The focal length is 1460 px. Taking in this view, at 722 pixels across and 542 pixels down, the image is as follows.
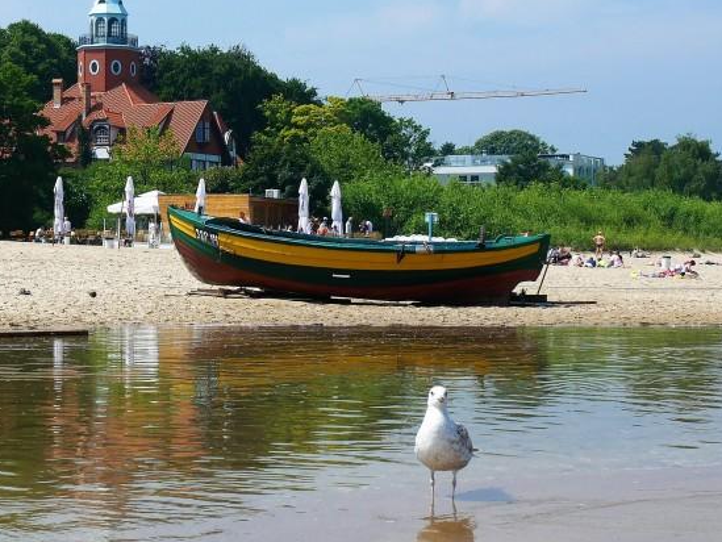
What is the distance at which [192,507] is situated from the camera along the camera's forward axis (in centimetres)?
933

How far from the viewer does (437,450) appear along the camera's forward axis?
9.44m

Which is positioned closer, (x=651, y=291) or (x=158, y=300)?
(x=158, y=300)

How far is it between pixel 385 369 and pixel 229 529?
1072cm

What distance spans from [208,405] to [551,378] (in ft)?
18.1

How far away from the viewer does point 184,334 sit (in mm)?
24735

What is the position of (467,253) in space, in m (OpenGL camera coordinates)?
(2.35, 0.40, -33.19)

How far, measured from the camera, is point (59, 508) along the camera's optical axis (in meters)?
9.08

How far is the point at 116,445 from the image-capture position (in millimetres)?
11939

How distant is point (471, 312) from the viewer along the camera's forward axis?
32504 mm

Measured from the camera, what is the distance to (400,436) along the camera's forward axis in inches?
508

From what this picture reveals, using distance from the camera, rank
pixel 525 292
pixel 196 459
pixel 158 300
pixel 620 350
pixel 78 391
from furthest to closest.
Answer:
pixel 525 292
pixel 158 300
pixel 620 350
pixel 78 391
pixel 196 459

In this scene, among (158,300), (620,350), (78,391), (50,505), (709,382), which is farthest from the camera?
(158,300)

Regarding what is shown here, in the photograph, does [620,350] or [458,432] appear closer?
[458,432]

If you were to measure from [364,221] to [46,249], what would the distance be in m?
28.7

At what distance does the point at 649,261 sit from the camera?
2790 inches

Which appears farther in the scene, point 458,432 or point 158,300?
point 158,300

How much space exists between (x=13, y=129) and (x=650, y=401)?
63.3 meters

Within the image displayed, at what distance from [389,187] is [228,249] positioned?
47971 mm

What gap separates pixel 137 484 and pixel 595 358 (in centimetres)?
1292

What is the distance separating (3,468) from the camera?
34.5 ft

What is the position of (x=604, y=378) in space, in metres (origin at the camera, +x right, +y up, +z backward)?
(3.03, -1.34, -18.90)

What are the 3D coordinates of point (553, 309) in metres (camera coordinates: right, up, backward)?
(4.32, -0.87, -33.99)
